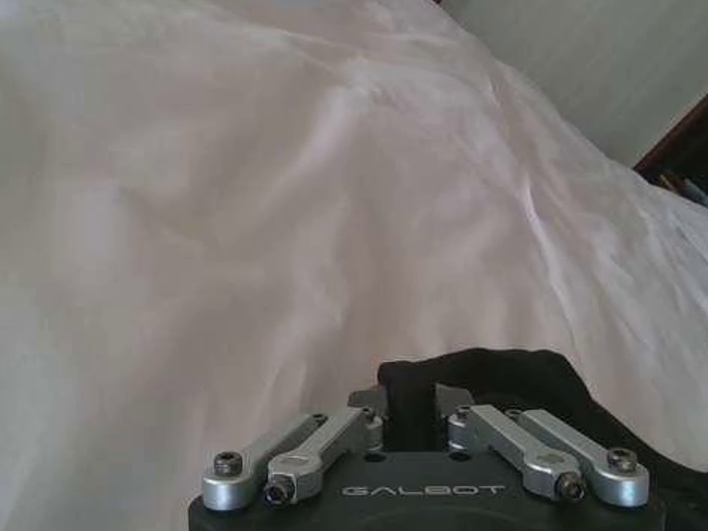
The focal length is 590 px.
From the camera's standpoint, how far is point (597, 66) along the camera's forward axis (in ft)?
10.41

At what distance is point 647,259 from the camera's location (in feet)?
2.35

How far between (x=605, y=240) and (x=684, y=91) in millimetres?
3129

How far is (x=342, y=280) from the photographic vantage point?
29.0 cm

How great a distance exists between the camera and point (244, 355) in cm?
21.5

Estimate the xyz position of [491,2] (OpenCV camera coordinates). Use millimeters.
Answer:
(721, -1379, 3057)

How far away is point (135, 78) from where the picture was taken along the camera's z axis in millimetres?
289

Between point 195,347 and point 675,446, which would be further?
point 675,446

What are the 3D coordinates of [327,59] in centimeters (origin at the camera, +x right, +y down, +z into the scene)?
(-2.4, -18.6, 53.3)

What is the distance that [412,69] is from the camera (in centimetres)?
68.1

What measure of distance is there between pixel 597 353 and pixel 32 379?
1.160 feet

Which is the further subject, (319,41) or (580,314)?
(319,41)

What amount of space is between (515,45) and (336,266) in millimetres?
3224

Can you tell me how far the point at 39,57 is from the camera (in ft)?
0.82

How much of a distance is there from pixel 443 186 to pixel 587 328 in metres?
0.15

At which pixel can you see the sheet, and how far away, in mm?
(193,199), 257 mm

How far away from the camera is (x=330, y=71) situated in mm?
505

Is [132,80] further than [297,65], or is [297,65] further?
[297,65]
